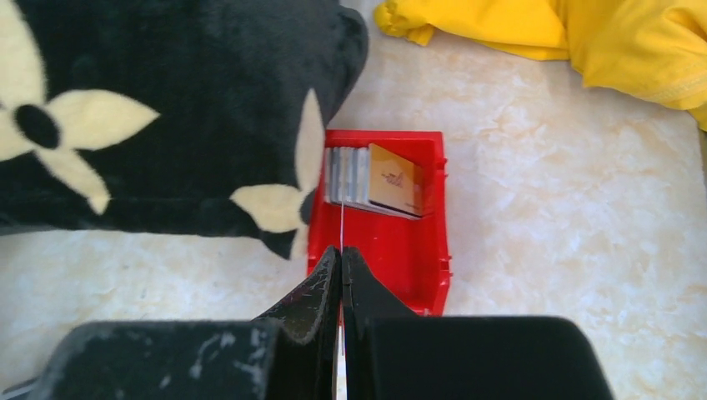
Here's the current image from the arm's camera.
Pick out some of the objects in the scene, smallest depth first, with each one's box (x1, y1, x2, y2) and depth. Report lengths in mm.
- black floral pillow: [0, 0, 368, 258], 261 mm
- yellow cloth: [374, 0, 707, 130], 307 mm
- small rectangular box: [368, 143, 423, 218], 353 mm
- red plastic box: [308, 130, 451, 316], 376 mm

